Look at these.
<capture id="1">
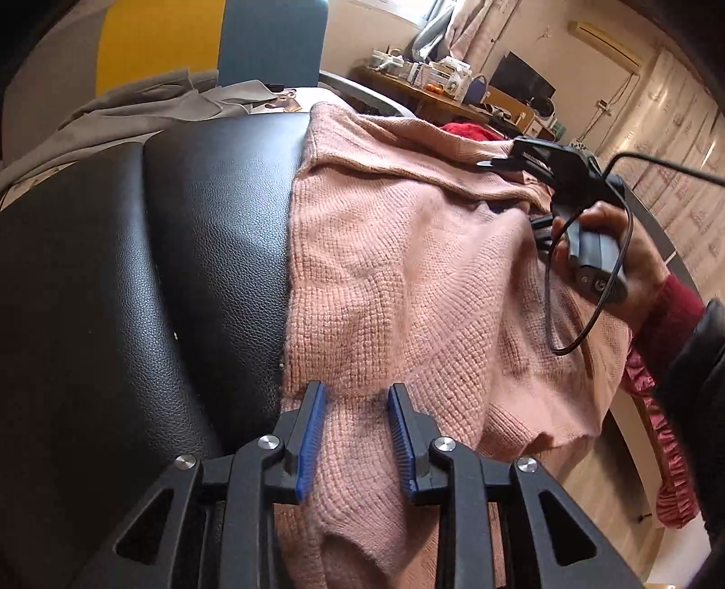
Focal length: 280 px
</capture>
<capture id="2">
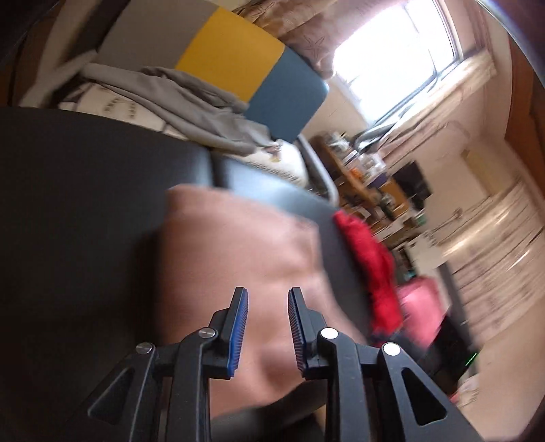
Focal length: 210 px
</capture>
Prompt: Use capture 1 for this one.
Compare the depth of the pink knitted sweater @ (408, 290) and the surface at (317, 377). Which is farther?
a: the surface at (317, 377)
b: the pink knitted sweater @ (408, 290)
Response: b

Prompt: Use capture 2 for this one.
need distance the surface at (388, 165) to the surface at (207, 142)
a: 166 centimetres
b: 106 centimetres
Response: a

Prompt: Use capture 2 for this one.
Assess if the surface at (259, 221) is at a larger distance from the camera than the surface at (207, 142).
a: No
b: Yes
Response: a

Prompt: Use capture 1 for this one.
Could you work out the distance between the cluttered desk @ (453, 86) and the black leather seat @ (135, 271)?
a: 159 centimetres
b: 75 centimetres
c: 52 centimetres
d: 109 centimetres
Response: a

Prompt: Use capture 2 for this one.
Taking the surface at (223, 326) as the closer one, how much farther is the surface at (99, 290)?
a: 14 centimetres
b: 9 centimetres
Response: b

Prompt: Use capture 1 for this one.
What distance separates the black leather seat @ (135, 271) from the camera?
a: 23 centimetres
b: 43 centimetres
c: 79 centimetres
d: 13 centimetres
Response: d

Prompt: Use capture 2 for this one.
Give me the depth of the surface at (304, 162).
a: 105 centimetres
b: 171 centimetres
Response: a

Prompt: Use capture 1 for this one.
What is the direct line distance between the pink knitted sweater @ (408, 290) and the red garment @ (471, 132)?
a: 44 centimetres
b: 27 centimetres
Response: a

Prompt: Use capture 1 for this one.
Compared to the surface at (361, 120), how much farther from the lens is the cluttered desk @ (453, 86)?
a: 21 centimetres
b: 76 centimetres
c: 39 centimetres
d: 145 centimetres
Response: b

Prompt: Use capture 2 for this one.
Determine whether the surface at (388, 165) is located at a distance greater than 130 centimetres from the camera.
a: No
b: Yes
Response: b

